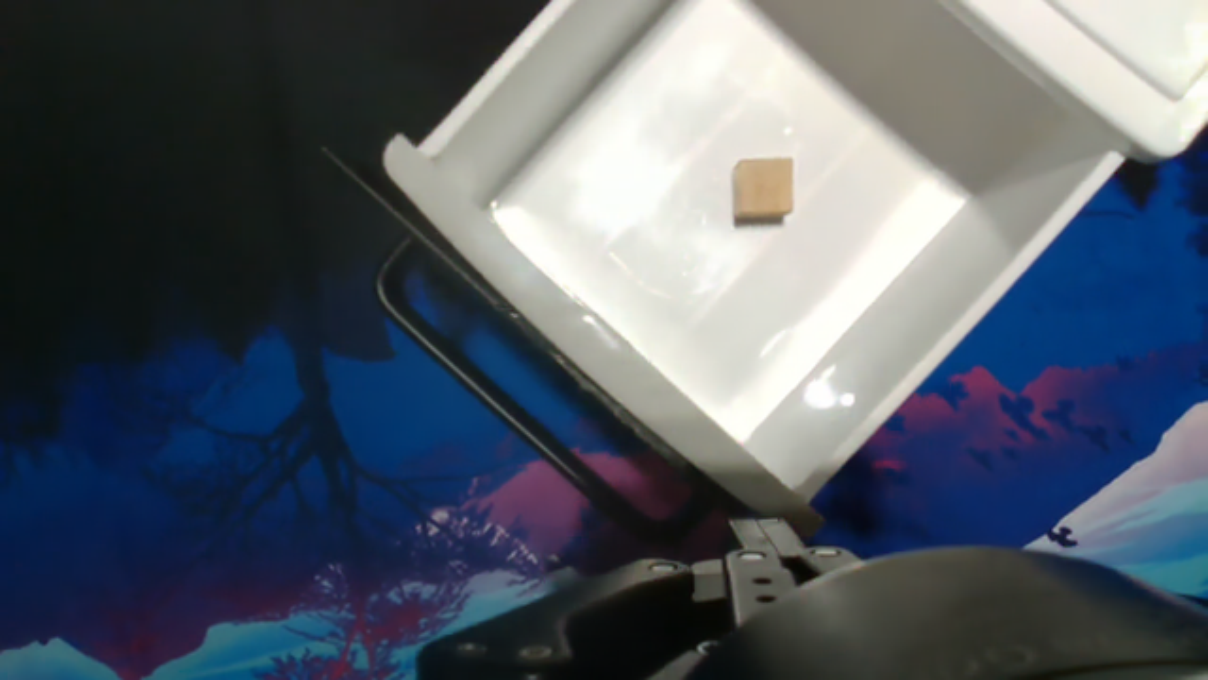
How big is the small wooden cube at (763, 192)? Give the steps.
Actual size ≈ 2.2 cm
Edge pixels: (763, 159), (763, 220)
Size in pixels = 220 − 159 = 61 px
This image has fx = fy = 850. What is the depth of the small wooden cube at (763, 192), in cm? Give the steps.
Depth = focal length × actual size / size in pixels = 850 × 2.2 / 61 = 30.7 cm
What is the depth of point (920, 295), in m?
0.300
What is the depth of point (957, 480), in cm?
44.5
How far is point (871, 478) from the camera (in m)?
0.443
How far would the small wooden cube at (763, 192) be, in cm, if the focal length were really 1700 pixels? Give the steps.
Depth = focal length × actual size / size in pixels = 1700 × 2.2 / 61 = 61.3 cm
